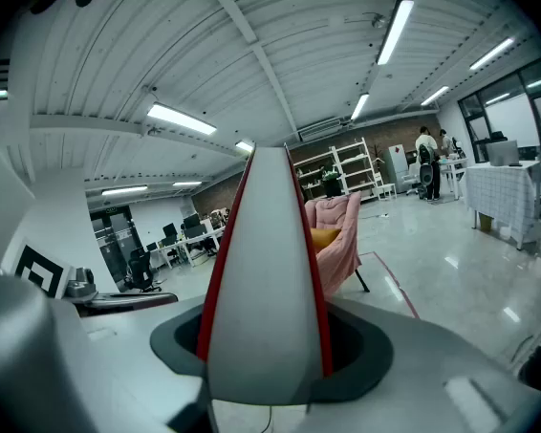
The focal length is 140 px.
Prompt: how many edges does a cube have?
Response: 12 edges

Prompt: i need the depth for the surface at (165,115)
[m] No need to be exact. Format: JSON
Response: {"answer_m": 1.4}

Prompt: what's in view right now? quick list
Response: A gripper part with red edges, a pink chair, white shelving, desks with monitors, office chairs, people in the background and ceiling lights.

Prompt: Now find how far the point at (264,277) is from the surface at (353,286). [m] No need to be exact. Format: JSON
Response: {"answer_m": 1.4}

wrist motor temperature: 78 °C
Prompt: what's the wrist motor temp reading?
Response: The wrist motor is at 78 °C.

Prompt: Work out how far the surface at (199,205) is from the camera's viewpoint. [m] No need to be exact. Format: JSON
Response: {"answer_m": 6.3}

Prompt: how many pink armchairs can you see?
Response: Just one

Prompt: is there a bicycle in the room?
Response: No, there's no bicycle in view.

